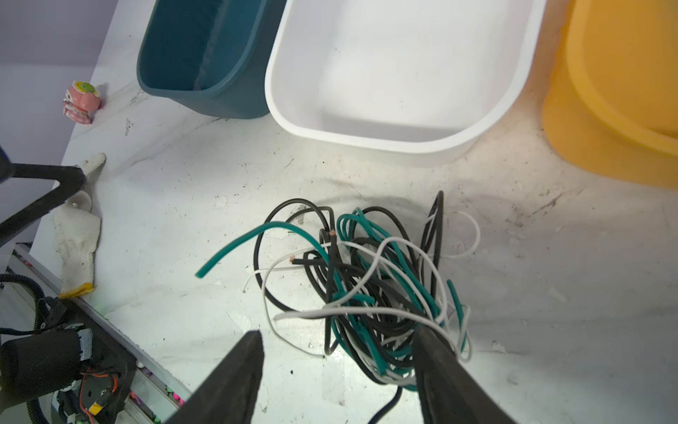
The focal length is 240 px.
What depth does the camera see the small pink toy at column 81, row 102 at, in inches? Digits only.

14.9

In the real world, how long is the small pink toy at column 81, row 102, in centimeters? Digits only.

6.2

